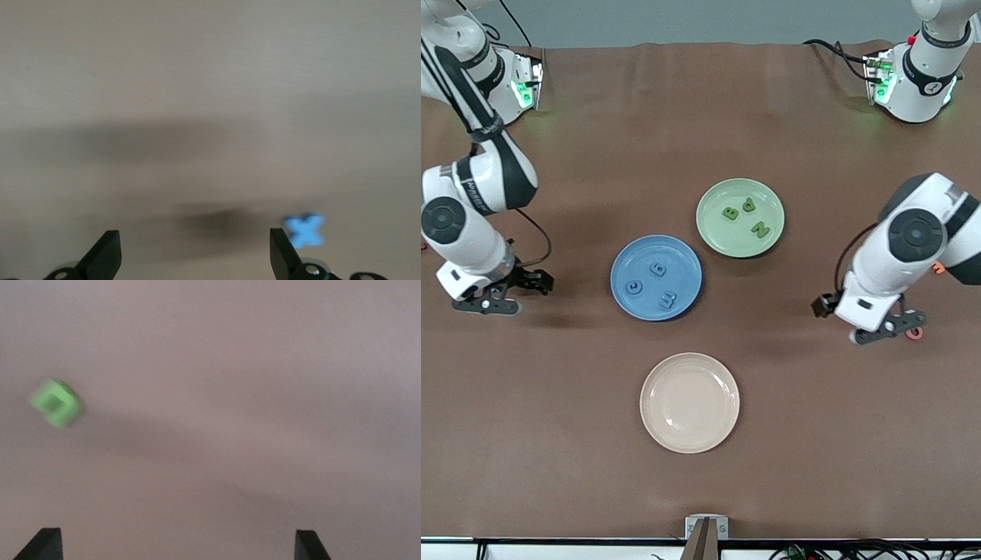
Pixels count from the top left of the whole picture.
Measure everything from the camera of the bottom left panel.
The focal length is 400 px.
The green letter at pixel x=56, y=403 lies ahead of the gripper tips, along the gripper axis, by 10.8 cm.
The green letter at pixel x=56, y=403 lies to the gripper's left.
